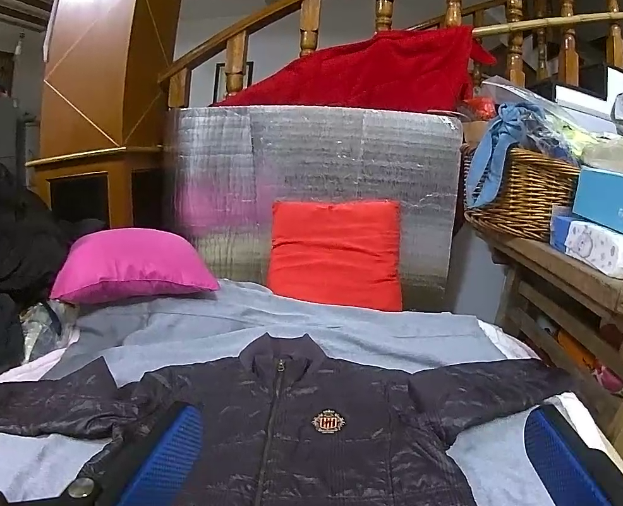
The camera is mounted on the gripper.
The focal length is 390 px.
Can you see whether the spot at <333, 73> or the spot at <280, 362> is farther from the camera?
The spot at <333, 73> sits farther back.
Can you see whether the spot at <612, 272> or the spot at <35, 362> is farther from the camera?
The spot at <35, 362> sits farther back.
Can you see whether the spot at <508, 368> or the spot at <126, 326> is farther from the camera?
The spot at <126, 326> sits farther back.
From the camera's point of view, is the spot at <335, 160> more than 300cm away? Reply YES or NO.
NO.
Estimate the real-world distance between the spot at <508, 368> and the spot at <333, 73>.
About 100.8cm.
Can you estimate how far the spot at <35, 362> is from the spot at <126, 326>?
25.1cm
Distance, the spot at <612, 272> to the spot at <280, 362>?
The distance is about 61.8cm.
